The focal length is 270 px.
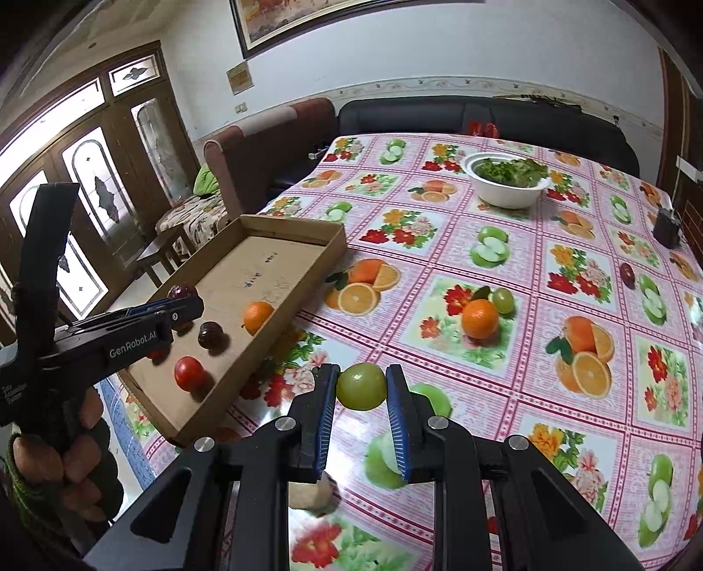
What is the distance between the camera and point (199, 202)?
201.1 cm

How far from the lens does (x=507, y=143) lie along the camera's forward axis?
1.438ft

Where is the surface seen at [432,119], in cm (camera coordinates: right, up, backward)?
(40.4, 100.5, -119.9)

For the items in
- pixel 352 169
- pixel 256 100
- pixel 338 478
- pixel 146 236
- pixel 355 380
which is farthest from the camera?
pixel 146 236

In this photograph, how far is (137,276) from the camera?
2296 millimetres

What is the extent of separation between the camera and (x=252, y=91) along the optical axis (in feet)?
5.703

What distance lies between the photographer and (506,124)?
1002 mm

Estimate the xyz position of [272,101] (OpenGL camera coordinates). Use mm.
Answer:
(-739, 1719, -1760)

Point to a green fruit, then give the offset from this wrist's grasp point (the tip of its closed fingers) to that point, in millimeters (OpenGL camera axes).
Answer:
(361,385), offset (0, 2, 20)

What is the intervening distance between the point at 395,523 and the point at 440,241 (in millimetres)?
304

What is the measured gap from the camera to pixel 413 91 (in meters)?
1.305

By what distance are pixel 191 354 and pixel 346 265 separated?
0.211m

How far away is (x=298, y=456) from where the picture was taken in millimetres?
70

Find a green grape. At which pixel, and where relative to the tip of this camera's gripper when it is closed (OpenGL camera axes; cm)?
(503, 300), offset (13.2, 3.8, -9.6)

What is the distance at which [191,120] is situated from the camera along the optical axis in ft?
7.322

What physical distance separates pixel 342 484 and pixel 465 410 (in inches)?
4.08

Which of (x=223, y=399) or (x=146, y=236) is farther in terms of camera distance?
(x=146, y=236)

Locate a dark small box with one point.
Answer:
(666, 229)

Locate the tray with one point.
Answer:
[325,246]

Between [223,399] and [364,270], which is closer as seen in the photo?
[223,399]

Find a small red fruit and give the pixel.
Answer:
(627, 273)

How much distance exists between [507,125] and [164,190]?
3334 millimetres
